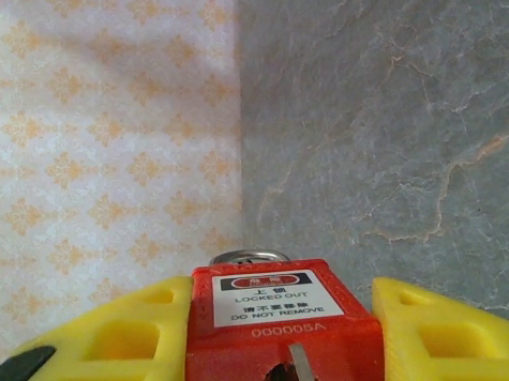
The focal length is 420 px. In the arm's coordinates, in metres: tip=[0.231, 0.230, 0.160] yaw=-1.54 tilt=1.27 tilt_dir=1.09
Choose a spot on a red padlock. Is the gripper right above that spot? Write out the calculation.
Red padlock: at (281, 328)
Spot straight below the gripper: (292, 299)
Error right in the image ~ 0.015 m, after correcting for the viewing angle (in raw pixels, the point is left of the landing spot)
Error up in the image ~ 0.001 m
Image right, in the arm's axes = (cos(yaw), sin(yaw)) = (cos(-1.54), sin(-1.54)) = (0.031, -1.000)
Image up, in the arm's axes = (-sin(yaw), cos(yaw)) = (1.000, 0.031)
Move = error right * image right + error up * image up = 0.015 * (0.031, -1.000) + 0.001 * (1.000, 0.031) = (0.001, -0.015) m
Goal = tip + move = (0.231, 0.230) + (0.001, -0.015) = (0.232, 0.215) m
Distance to move = sqrt(0.001**2 + (-0.015)**2) = 0.015 m
Lined up (within 0.02 m)? 0.015 < 0.02, so yes
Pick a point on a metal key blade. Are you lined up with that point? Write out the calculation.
Metal key blade: at (302, 375)
Spot straight below the gripper: (292, 299)
Error right in the image ~ 0.022 m
Error up in the image ~ -0.006 m
Image right, in the arm's axes = (cos(yaw), sin(yaw)) = (cos(-1.54), sin(-1.54)) = (0.031, -1.000)
Image up, in the arm's axes = (-sin(yaw), cos(yaw)) = (1.000, 0.031)
Move = error right * image right + error up * image up = 0.022 * (0.031, -1.000) + (-0.006) * (1.000, 0.031) = (-0.005, -0.022) m
Goal = tip + move = (0.231, 0.230) + (-0.005, -0.022) = (0.226, 0.208) m
Distance to move = sqrt((-0.005)**2 + (-0.022)**2) = 0.023 m
Lined up (within 0.02 m)? 0.023 >= 0.02, so no
